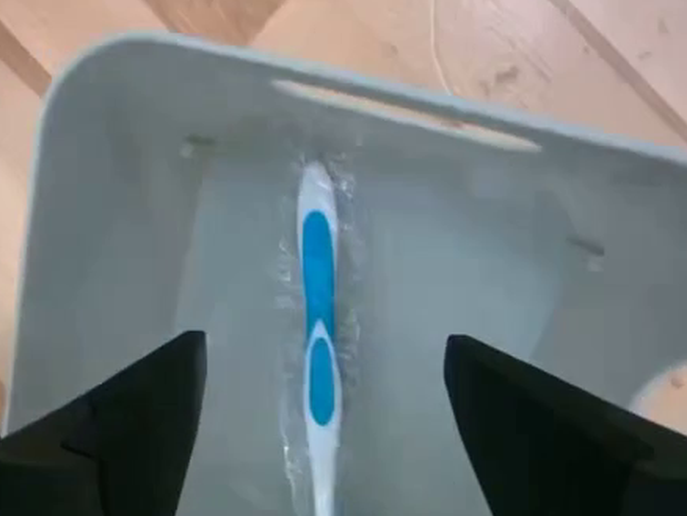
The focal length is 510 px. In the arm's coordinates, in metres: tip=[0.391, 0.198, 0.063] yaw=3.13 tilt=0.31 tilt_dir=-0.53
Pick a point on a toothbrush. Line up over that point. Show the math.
Toothbrush: pixel (317, 209)
Spot straight below the gripper: (365, 281)
Gap right in the picture ≈ -0.016 m
Gap up in the picture ≈ 0.025 m
Picture right, in the arm's axes = (cos(yaw), sin(yaw)) = (cos(3.13), sin(3.13)) = (-1.000, 0.012)
Picture up, in the arm's axes = (-sin(yaw), cos(yaw)) = (-0.012, -1.000)
Move = gap right × picture right + gap up × picture up = -0.016 × (-1.000, 0.012) + 0.025 × (-0.012, -1.000) = (0.016, -0.025) m
Target = tip + move = (0.391, 0.198) + (0.016, -0.025) = (0.407, 0.173) m
Distance to move = √(0.016² + (-0.025)²) = 0.030 m
Already lined up (within 0.02 m)? 0.030 ≥ 0.02, so no
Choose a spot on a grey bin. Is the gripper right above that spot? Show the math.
Grey bin: pixel (568, 242)
Spot straight below the gripper: (365, 281)
Gap right in the picture ≈ 0.062 m
Gap up in the picture ≈ 0.017 m
Picture right, in the arm's axes = (cos(yaw), sin(yaw)) = (cos(3.13), sin(3.13)) = (-1.000, 0.012)
Picture up, in the arm's axes = (-sin(yaw), cos(yaw)) = (-0.012, -1.000)
Move = gap right × picture right + gap up × picture up = 0.062 × (-1.000, 0.012) + 0.017 × (-0.012, -1.000) = (-0.062, -0.016) m
Target = tip + move = (0.391, 0.198) + (-0.062, -0.016) = (0.329, 0.182) m
Distance to move = √((-0.062)² + (-0.016)²) = 0.064 m
Lined up (within 0.02 m)? 0.064 ≥ 0.02, so no
